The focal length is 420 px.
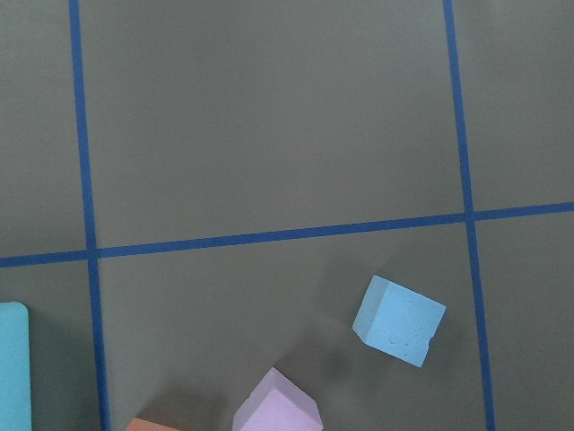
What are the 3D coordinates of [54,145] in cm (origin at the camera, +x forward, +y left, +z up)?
(40.6, 22.7, 7.0)

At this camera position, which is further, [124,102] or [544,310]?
[544,310]

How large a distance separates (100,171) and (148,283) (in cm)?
11.9

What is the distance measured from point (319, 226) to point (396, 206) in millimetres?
83

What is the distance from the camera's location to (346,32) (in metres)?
0.425

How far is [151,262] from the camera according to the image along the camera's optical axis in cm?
41.4

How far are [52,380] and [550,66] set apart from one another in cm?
60.3

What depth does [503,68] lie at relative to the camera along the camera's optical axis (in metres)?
0.436

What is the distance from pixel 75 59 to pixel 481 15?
0.415 metres

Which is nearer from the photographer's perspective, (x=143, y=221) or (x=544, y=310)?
(x=143, y=221)

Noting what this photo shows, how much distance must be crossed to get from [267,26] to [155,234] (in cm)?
23.8

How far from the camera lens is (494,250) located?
0.437 meters

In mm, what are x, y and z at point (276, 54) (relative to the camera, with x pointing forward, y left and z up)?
(421, 11, 165)

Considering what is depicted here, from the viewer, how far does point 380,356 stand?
0.430 m

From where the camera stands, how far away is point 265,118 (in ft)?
1.381

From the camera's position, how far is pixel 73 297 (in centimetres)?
40.9

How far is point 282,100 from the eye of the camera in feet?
1.384

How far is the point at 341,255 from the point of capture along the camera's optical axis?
42.7 centimetres

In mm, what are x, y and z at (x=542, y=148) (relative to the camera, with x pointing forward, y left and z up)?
(439, -270, 73)

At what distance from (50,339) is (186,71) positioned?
0.297 meters
